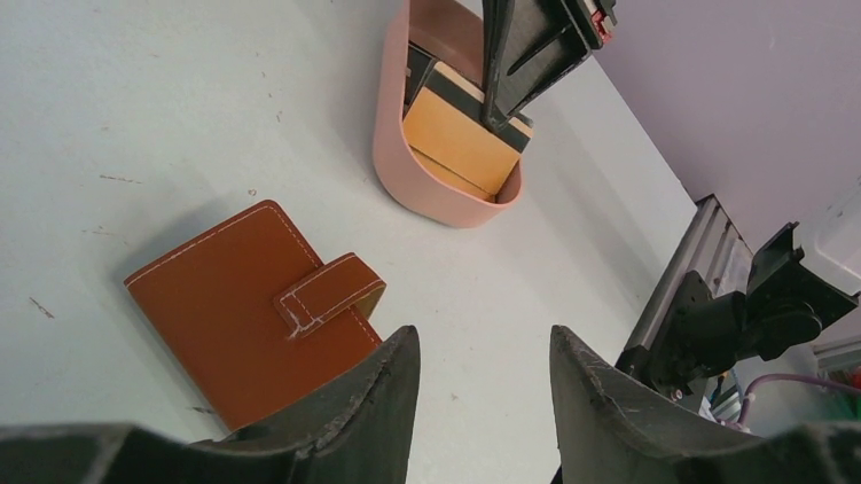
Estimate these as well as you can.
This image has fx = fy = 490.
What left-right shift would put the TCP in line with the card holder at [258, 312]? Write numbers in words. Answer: left by four inches
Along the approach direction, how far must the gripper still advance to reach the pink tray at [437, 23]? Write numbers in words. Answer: thirteen inches
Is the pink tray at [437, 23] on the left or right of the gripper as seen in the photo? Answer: left
